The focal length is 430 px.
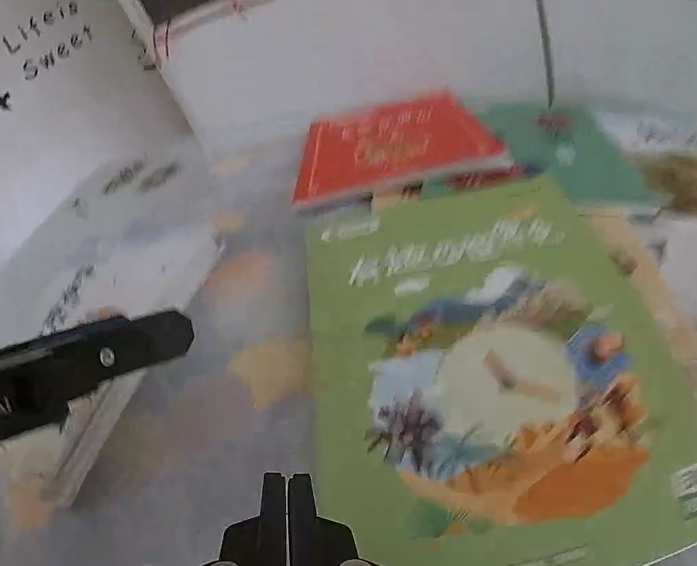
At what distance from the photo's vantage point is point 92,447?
0.200 m

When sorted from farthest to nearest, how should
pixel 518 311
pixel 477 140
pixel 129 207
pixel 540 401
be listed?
pixel 129 207, pixel 477 140, pixel 518 311, pixel 540 401

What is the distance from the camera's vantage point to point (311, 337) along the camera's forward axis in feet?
0.761

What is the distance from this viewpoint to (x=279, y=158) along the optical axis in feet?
1.444

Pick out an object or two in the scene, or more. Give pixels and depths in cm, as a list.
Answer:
- green book [494,372]: 16.5 cm

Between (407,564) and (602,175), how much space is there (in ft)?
0.924

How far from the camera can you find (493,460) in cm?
13.8

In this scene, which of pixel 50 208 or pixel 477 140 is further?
pixel 50 208

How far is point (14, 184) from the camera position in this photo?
1.183 meters

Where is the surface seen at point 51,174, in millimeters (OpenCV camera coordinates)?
(-1104, -491, 1323)

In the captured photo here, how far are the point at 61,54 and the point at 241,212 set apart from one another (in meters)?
1.693

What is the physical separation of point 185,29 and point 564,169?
48.0cm

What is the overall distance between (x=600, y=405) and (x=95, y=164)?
186.8cm

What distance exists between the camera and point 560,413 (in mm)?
141

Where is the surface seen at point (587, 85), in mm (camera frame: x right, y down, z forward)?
(268, -231, 381)

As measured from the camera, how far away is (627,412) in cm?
13.4

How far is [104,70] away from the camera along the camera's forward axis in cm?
150.5

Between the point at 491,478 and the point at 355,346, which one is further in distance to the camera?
the point at 355,346
